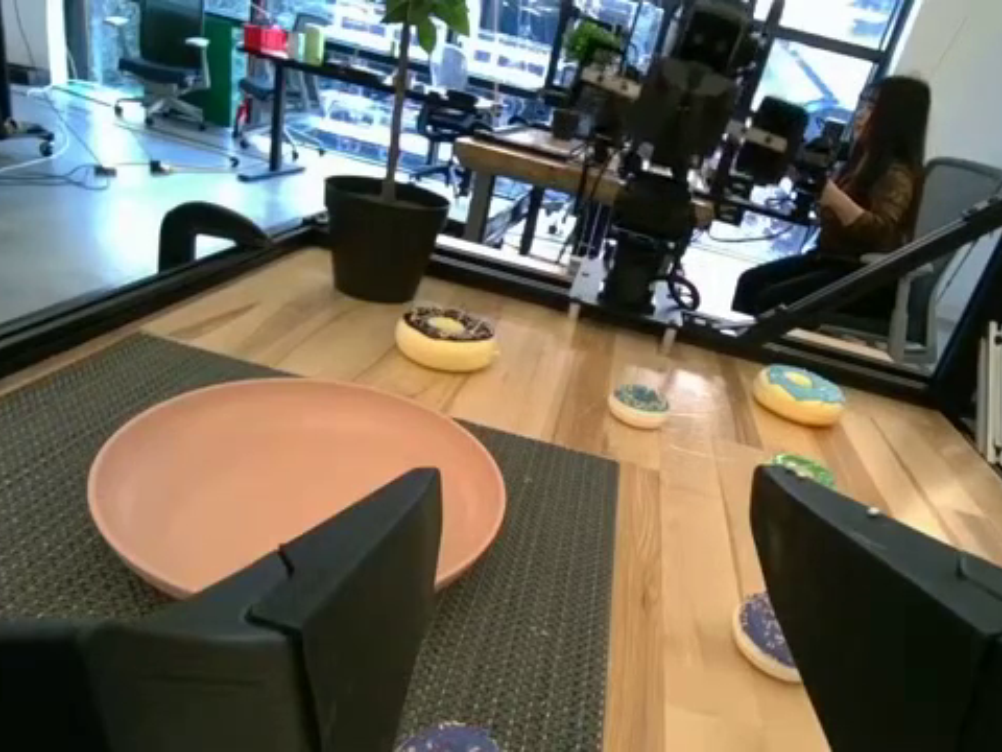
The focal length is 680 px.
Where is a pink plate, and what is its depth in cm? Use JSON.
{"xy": [224, 473], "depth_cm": 35.3}
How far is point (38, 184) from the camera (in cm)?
352.7
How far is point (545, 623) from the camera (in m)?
0.318
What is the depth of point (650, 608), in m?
0.345
